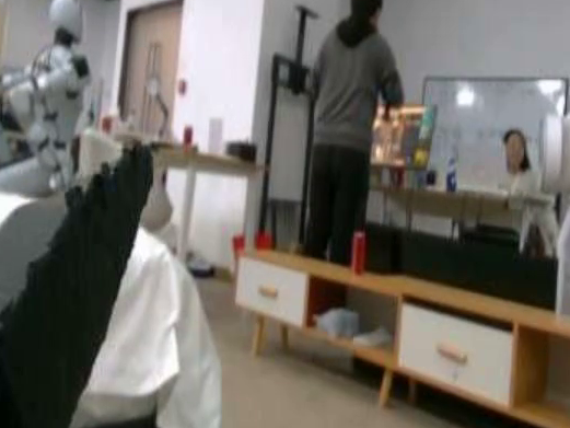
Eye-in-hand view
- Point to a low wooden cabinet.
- (449, 345)
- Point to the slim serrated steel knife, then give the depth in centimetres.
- slim serrated steel knife not visible
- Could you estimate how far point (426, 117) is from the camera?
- 330 cm
